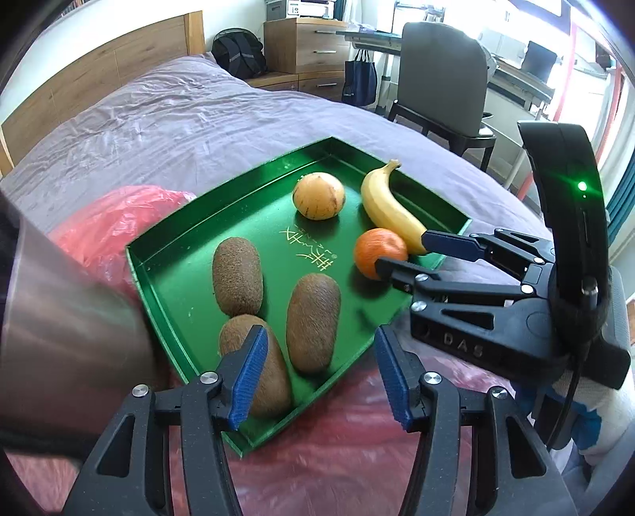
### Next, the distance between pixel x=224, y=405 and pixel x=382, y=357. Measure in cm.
around 6.5 centimetres

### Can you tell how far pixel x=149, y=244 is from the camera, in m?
around 0.207 metres

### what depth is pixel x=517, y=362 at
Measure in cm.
around 6.6 centimetres

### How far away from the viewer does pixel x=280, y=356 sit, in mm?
around 149 millimetres

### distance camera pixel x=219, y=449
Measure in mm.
around 47 millimetres

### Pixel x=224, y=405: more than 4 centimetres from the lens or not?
yes

